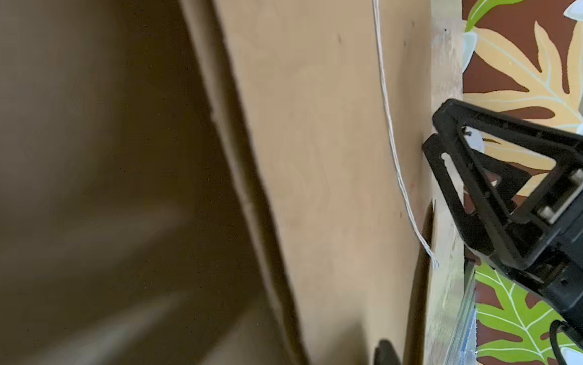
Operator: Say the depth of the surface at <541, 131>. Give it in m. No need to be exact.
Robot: Looks like 0.15 metres.
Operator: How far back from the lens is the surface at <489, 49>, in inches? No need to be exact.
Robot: About 15 inches.
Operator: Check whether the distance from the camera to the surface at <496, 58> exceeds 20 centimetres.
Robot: yes
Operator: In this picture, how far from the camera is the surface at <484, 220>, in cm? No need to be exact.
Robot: Close to 16 centimetres.
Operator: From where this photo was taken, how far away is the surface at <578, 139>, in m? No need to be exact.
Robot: Looks like 0.13 metres.
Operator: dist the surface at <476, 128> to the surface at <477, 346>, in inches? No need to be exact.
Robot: roughly 20 inches
